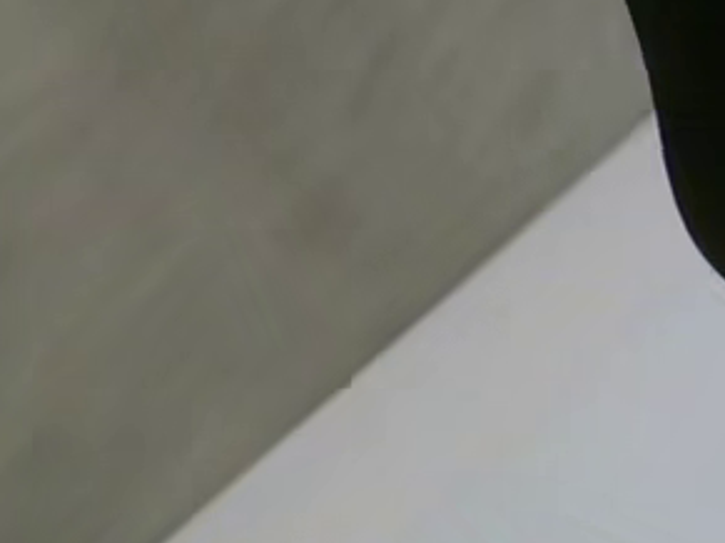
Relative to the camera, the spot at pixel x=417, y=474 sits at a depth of 20.7 inches.
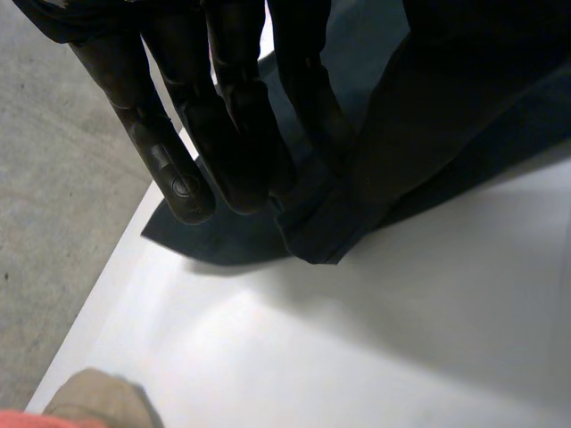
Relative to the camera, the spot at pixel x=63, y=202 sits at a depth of 19.2 inches.
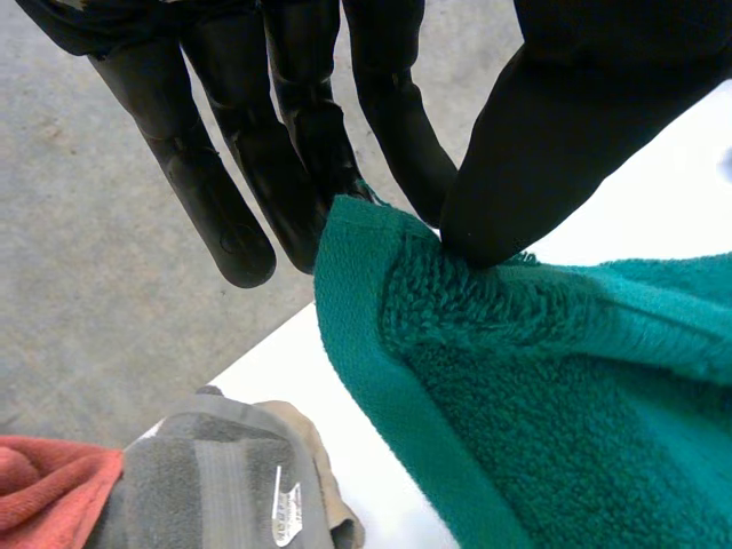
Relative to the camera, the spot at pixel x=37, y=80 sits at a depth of 22.5 inches.
